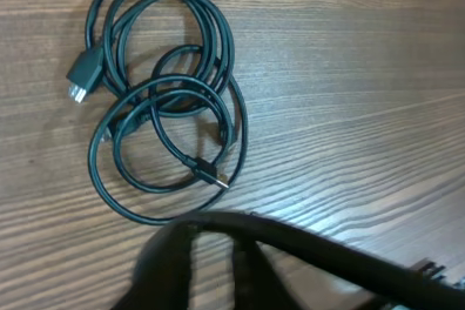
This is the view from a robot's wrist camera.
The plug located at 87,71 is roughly 0.9 inches across.
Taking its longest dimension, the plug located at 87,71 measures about 1.5 inches.
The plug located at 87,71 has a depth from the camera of 10.2 inches.
